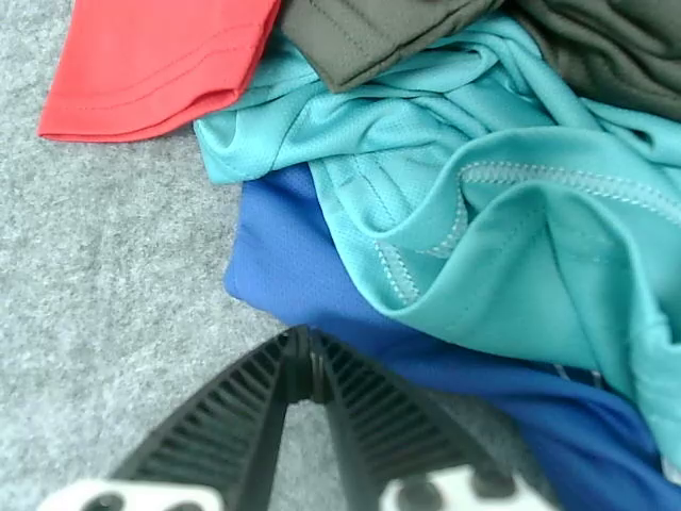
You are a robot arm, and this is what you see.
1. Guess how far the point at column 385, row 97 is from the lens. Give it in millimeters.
157 mm
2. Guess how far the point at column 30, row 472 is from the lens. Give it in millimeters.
150 mm
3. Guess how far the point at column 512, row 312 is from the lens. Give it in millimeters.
126 mm
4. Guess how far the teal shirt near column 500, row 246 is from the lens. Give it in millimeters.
126 mm
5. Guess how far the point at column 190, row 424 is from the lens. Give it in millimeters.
92 mm
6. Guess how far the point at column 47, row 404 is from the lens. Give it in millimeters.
156 mm
